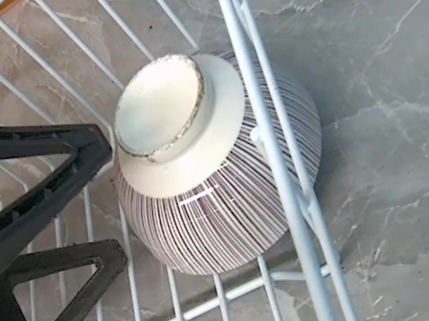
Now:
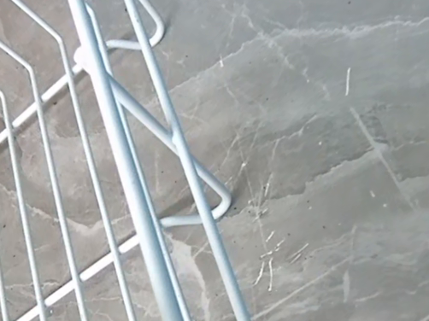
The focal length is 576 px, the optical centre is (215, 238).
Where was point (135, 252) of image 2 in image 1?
[239, 295]
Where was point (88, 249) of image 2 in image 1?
[190, 285]
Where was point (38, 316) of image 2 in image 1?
out of view
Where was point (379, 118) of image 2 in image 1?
out of view
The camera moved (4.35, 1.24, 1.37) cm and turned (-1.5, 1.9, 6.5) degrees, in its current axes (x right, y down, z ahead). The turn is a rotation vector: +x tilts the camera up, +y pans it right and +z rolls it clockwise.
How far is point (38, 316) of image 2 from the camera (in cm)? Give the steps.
In image 1: out of view, so can't triangulate
Estimated depth ≈ 31.9 cm
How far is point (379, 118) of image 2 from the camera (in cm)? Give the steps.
In image 1: out of view, so can't triangulate
Estimated depth ≈ 23.6 cm
